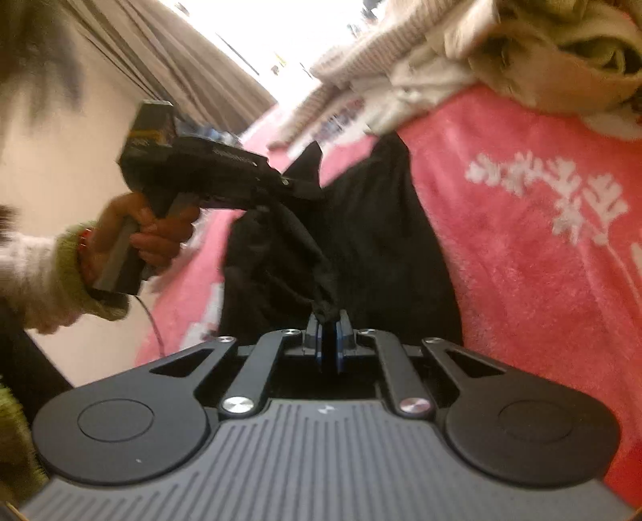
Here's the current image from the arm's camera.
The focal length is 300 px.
Prompt: How much distance separates the camera from the surface at (x=512, y=45) in centimeters?
Response: ~17.7 cm.

Prompt: Please estimate how far the surface at (x=322, y=121) lies from the surface at (x=486, y=126). [centimeters]
Response: ~35.0 cm.

Prompt: Are the camera and the surface at (x=322, y=121) separated by more than 100 cm?
Response: No.

Prompt: I wonder if the surface at (x=111, y=159) is further away from the camera than the surface at (x=486, y=126).
Response: Yes.

Prompt: Which object lies further away from the lens, the surface at (x=568, y=260) or the surface at (x=263, y=22)?
Response: The surface at (x=263, y=22).

Prompt: So is the surface at (x=383, y=303) further from the camera than 10 cm, would you say?
Response: Yes.

Prompt: Give the 3D distance separating the surface at (x=111, y=159) and the surface at (x=512, y=45). [centimeters]
Response: ~172.8 cm.

